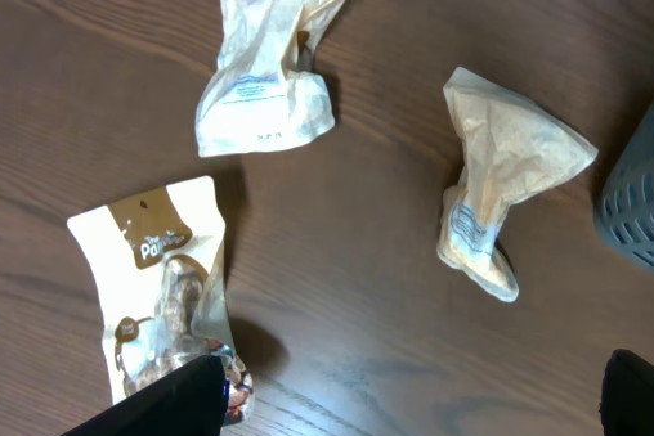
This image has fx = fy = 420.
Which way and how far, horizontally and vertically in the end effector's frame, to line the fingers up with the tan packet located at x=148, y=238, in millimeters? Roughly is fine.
Left: 217 millimeters, down: 99 millimeters
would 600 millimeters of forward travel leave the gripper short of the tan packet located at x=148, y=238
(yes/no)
No
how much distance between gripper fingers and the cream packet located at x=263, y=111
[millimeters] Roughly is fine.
Approx. 320 millimeters
